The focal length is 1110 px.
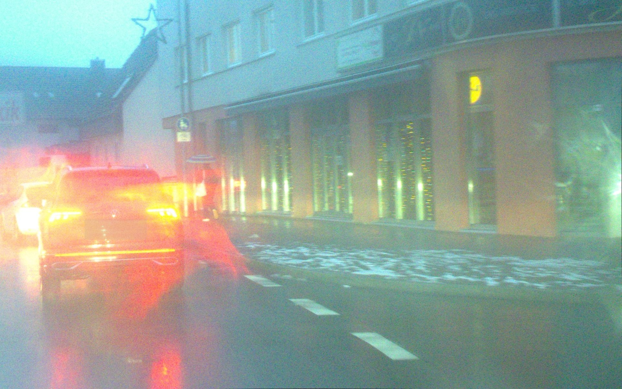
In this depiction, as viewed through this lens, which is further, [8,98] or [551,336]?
[8,98]

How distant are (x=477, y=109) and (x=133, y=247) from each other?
8876 mm

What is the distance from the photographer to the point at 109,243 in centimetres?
1317

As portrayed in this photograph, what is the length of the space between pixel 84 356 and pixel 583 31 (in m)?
9.83

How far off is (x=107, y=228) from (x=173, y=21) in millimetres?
21029

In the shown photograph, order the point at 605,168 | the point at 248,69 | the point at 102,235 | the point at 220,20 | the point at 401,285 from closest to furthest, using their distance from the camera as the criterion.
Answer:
the point at 102,235, the point at 401,285, the point at 605,168, the point at 248,69, the point at 220,20

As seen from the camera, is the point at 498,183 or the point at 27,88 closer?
the point at 498,183

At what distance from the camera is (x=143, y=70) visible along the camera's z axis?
4993 centimetres

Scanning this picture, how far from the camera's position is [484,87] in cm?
1987

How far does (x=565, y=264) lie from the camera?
15.6 meters

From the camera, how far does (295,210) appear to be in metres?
29.6

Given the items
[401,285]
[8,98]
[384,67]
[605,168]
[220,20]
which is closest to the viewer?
[401,285]

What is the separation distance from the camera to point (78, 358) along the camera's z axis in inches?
513

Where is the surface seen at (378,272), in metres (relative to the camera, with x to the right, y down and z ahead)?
(0.94, 1.11, 15.07)

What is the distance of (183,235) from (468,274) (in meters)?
3.89

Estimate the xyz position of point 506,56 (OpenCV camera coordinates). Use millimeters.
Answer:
(3399, -2296, 19139)

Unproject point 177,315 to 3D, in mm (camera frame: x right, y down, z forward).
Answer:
(-1569, 1483, 13278)

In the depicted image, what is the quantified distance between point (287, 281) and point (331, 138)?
38.1 feet

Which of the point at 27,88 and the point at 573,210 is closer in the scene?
the point at 573,210

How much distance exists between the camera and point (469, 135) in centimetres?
2015

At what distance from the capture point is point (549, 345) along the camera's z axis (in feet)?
61.1

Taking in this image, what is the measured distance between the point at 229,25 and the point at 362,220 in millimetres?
11336

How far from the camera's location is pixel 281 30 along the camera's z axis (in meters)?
30.2
